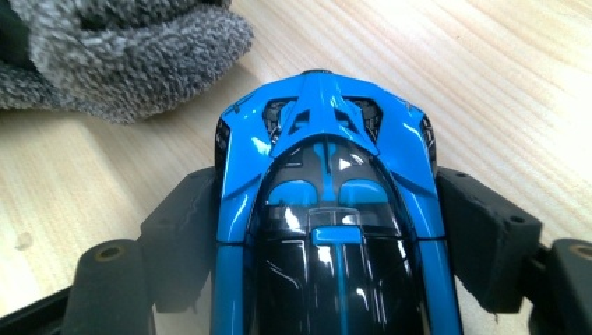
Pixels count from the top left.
Is the spot at [166, 203] or is the spot at [461, 124] the farther one from the camera? The spot at [461, 124]
Please tell me the depth of the spot at [566, 126] as seen from the camera. Report lengths in inches. 4.9 inches
Depth to the spot at [384, 109], please. Report lengths in inches. 3.3 inches
